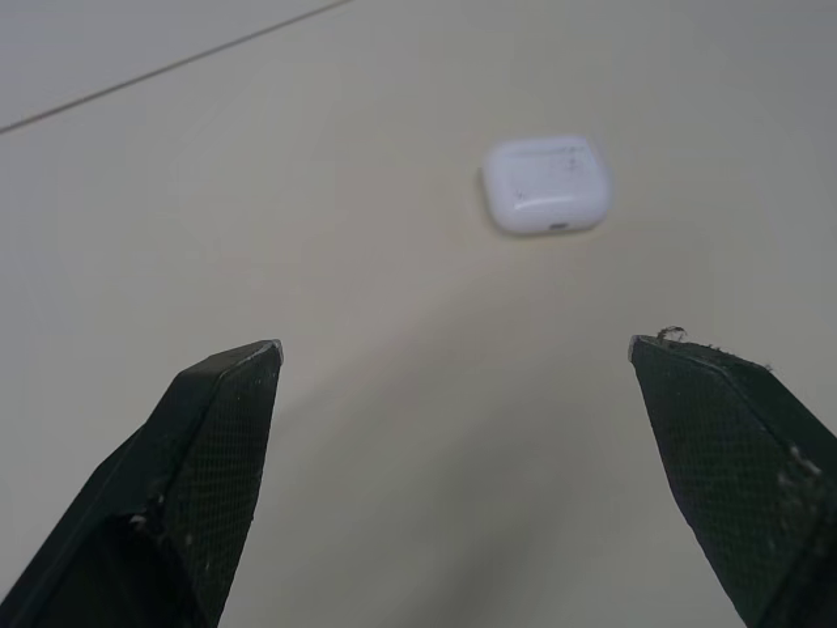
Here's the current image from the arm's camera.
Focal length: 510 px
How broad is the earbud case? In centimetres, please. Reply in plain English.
Looks like 4.8 cm.

